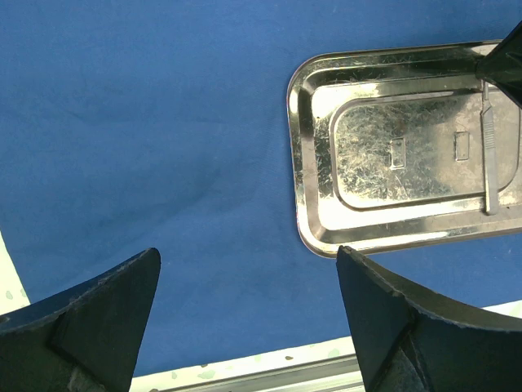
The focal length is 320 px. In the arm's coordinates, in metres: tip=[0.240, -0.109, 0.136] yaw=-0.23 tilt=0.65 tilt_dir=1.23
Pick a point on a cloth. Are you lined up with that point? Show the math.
Cloth: pixel (163, 122)
Where the gripper would land if lowered vertically: (243, 200)
Gap right in the image: about -0.060 m
Gap up in the image: about 0.062 m
Image right, in the arm's axes = (cos(yaw), sin(yaw)) = (cos(-0.23), sin(-0.23)) = (0.974, -0.228)
Image up, in the arm's axes = (-sin(yaw), cos(yaw)) = (0.228, 0.974)
Move = gap right * image right + gap up * image up = -0.060 * (0.974, -0.228) + 0.062 * (0.228, 0.974) = (-0.044, 0.074) m
New position = tip + move = (0.240, -0.109) + (-0.044, 0.074) = (0.196, -0.035) m
Distance to move = sqrt((-0.044)^2 + 0.074^2) = 0.086 m
Lined up (within 0.02 m)? 0.086 >= 0.02, so no
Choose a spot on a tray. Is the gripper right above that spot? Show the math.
Tray: pixel (302, 163)
Where the gripper would land if lowered vertically: (243, 200)
Gap right in the image: about 0.049 m
Gap up in the image: about 0.031 m
Image right, in the arm's axes = (cos(yaw), sin(yaw)) = (cos(-0.23), sin(-0.23)) = (0.974, -0.228)
Image up, in the arm's axes = (-sin(yaw), cos(yaw)) = (0.228, 0.974)
Move = gap right * image right + gap up * image up = 0.049 * (0.974, -0.228) + 0.031 * (0.228, 0.974) = (0.055, 0.019) m
New position = tip + move = (0.240, -0.109) + (0.055, 0.019) = (0.295, -0.090) m
Distance to move = sqrt(0.055^2 + 0.019^2) = 0.058 m
Lined up (within 0.02 m)? 0.058 >= 0.02, so no
